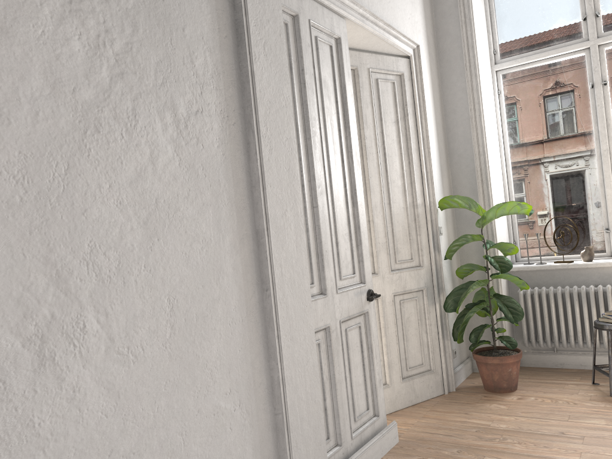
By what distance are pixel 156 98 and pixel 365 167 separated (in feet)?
7.48

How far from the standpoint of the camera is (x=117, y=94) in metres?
1.90

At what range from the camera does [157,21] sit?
209 cm

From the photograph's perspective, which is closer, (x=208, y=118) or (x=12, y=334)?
(x=12, y=334)

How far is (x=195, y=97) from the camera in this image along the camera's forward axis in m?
2.23

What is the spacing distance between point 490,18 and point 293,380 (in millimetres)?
4258

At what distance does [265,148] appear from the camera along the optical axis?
261cm

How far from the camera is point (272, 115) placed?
268 centimetres

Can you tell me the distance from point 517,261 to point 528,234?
11.0 inches

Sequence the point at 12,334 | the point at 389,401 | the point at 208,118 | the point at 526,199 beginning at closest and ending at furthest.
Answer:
the point at 12,334, the point at 208,118, the point at 389,401, the point at 526,199

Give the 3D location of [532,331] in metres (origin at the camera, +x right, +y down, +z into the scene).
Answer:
(2.03, 0.88, 4.75)

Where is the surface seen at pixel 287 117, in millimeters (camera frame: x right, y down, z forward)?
(-99, -615, 2792)

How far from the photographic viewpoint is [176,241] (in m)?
2.07

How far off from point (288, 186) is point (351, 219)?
0.75m

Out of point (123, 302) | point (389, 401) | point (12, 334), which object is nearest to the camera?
point (12, 334)

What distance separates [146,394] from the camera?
1.89 m

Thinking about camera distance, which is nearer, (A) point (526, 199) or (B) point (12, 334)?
(B) point (12, 334)

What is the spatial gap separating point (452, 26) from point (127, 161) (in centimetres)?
398

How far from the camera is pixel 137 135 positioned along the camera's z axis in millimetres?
1957

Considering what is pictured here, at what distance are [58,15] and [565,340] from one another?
4.51 metres

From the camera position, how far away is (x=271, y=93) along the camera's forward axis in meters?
2.69

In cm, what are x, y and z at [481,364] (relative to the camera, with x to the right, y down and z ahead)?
(143, 106, 431)

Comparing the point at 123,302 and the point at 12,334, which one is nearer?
the point at 12,334
